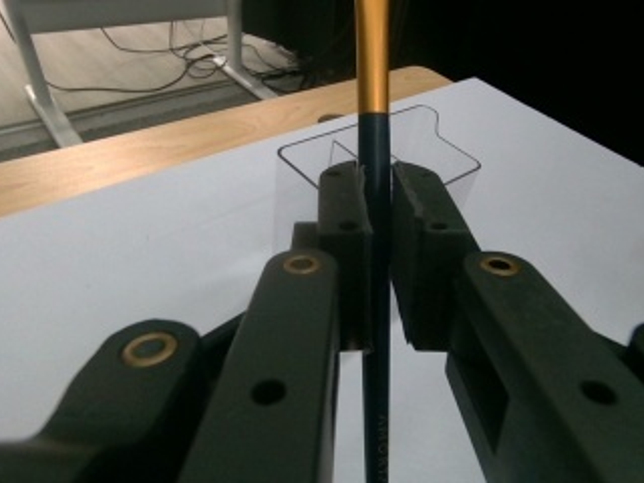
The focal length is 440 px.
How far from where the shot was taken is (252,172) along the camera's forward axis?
0.391m

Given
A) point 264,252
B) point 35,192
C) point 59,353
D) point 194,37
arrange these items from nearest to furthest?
point 59,353
point 264,252
point 35,192
point 194,37

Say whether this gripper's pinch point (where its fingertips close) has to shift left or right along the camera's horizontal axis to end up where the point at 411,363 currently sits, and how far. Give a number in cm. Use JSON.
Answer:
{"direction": "right", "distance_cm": 4.4}

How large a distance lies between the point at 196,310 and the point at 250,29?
6.937 ft

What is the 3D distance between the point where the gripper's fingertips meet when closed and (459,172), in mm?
208

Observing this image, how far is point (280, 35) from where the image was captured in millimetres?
2027

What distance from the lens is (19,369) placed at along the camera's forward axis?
0.790 feet

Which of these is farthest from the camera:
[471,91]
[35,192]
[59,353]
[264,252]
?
[471,91]

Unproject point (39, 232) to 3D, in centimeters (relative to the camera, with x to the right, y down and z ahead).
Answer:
(-19.4, -0.6, 31.3)

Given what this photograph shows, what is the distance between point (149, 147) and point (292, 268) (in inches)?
15.84

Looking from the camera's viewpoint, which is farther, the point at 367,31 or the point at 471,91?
the point at 471,91

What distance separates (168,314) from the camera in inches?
10.86

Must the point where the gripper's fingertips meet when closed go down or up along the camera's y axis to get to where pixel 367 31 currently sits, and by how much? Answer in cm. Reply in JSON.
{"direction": "up", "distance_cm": 4.6}

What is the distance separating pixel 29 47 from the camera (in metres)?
1.466

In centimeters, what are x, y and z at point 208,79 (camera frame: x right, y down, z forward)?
(-49.9, -71.6, 196.3)

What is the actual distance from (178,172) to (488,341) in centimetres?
35.1

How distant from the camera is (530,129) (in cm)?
52.1

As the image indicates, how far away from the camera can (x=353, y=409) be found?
9.60 inches

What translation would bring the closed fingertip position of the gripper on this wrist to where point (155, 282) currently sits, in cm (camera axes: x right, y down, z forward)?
(-12.0, 3.2, 18.5)

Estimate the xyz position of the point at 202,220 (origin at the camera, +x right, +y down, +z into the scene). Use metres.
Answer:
(-0.090, -0.016, 0.339)

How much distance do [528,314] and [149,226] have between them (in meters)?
0.307

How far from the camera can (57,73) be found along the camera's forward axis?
5.981 feet

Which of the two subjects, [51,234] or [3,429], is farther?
[51,234]

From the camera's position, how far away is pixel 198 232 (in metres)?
0.330

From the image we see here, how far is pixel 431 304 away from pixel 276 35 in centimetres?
219.6

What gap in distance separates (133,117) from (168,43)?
72.6cm

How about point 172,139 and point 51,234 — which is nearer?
point 51,234
